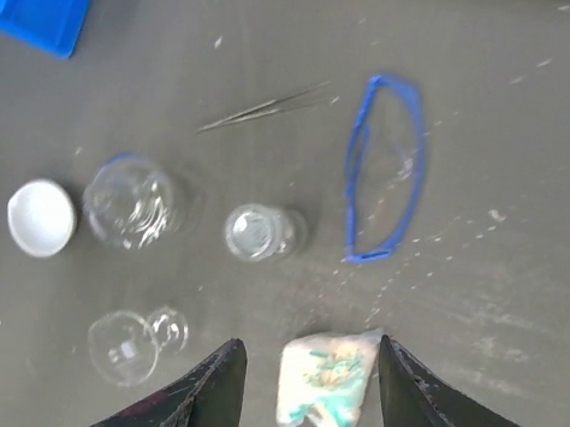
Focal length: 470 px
In the real world, how wide is the white dish?
[1] 22.4 cm [2] 6.6 cm [3] 12.2 cm
-> 2
Camera-to-blue bin at column 43, row 18 range?
[1] 21.2 cm [2] 37.6 cm
-> 2
